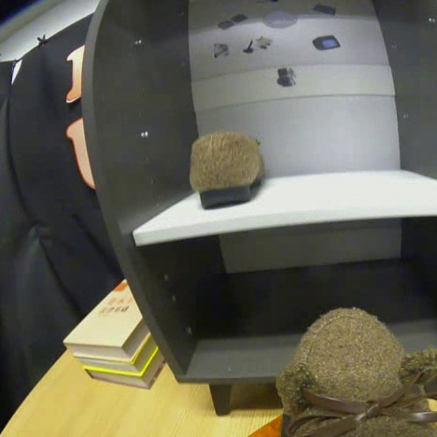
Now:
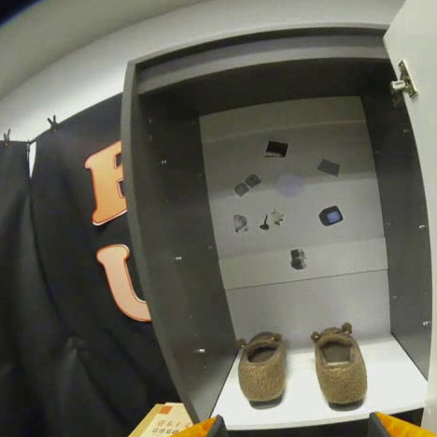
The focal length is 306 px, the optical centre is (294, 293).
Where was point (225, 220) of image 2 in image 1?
[204, 49]
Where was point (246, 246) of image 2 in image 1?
[225, 69]
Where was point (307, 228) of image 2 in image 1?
[298, 51]
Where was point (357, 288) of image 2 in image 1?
[356, 109]
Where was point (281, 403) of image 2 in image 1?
[247, 204]
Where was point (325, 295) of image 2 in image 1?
[317, 114]
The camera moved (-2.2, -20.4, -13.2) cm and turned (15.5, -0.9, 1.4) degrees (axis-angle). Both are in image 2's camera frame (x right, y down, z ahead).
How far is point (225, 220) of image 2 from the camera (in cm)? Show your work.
Same point in image 1: (204, 49)
Lens distortion: too large to triangulate
Estimated depth ≈ 60.3 cm
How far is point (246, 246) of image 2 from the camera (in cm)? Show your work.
Same point in image 1: (225, 69)
Lens distortion: too large to triangulate
Estimated depth ≈ 61.6 cm
